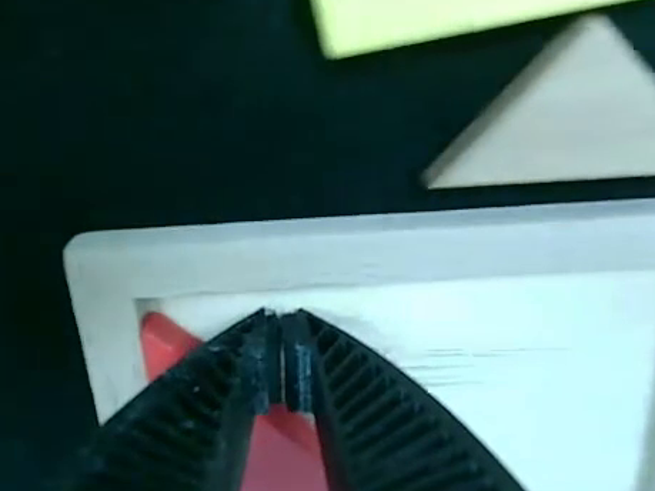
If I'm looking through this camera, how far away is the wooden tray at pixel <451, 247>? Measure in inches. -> The wooden tray at pixel <451, 247> sits about 4.6 in away.
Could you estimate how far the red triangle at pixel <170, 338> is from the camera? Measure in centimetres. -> 12.2 cm from the camera.
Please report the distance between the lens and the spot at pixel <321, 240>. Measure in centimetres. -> Its depth is about 11.5 cm.
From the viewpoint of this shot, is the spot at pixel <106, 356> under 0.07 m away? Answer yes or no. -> No.
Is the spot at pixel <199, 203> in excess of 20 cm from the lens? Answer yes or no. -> No.
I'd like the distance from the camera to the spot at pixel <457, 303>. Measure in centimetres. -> 12.6 cm.
